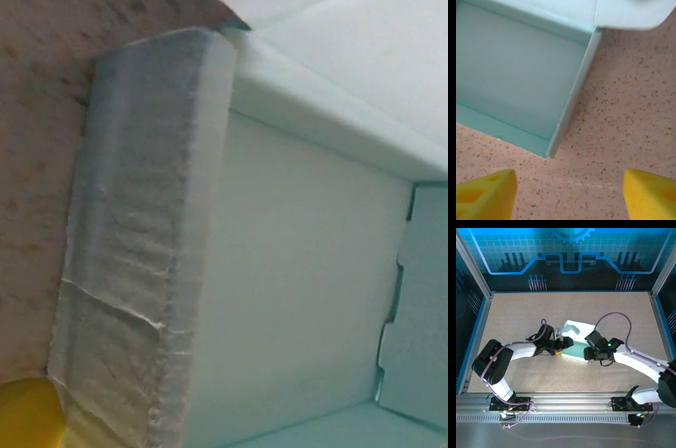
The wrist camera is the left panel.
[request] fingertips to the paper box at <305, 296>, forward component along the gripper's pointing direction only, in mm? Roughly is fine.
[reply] Approximately 71 mm
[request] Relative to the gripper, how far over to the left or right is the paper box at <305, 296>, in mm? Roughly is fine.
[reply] Right 2 mm
